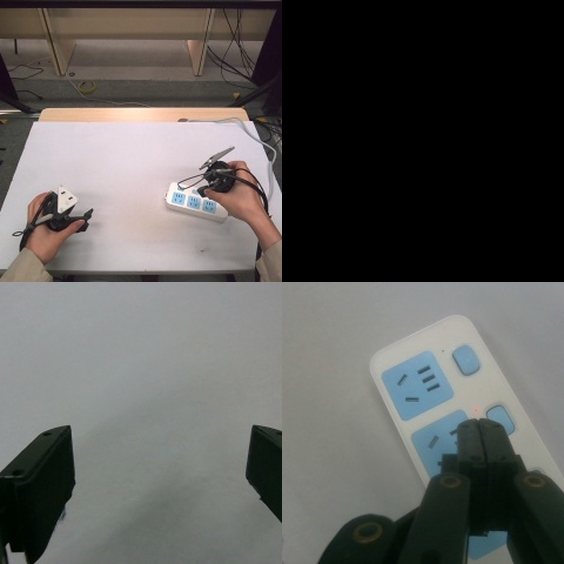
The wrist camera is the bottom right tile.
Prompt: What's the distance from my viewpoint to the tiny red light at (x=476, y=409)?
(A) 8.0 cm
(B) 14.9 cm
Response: (B) 14.9 cm

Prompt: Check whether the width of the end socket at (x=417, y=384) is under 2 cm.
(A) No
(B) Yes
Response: (A) No

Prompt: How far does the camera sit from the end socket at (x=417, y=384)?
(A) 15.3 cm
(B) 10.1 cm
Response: (A) 15.3 cm

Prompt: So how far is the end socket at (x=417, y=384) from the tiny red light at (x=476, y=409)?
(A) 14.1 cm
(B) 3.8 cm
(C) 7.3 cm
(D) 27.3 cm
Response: (B) 3.8 cm

